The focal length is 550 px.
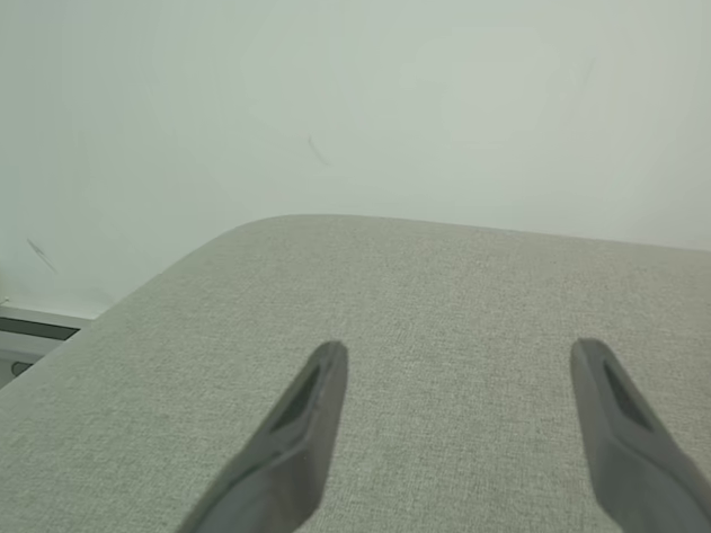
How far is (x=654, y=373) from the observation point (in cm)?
28.0

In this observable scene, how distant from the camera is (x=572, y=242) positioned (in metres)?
0.467

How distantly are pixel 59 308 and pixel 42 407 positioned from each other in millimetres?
692

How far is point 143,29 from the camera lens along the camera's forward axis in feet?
2.400

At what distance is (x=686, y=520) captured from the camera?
0.202 ft

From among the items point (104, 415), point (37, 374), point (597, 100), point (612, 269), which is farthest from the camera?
point (597, 100)

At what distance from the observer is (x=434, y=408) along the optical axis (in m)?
0.275

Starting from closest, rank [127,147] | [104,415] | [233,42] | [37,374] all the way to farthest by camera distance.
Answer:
[104,415]
[37,374]
[233,42]
[127,147]

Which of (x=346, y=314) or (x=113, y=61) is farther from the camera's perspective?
(x=113, y=61)

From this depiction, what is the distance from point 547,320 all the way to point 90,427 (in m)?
0.266

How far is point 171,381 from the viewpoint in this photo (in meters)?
0.326

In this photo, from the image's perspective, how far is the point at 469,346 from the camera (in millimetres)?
319

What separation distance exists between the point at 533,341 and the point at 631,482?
0.828 ft

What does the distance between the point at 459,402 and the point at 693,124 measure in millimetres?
499

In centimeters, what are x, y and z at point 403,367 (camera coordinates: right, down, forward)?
(2.7, 5.7, 30.8)

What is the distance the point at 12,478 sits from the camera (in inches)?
10.74

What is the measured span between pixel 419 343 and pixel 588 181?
418 mm

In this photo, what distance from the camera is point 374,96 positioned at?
67.6 cm

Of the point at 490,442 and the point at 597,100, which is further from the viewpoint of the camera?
the point at 597,100

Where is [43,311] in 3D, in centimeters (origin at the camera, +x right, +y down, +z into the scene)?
(-49.5, 7.7, 96.3)

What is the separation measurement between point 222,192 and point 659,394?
25.08 inches

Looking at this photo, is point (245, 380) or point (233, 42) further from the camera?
point (233, 42)

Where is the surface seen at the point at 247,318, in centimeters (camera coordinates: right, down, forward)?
(-7.0, 3.5, 37.9)
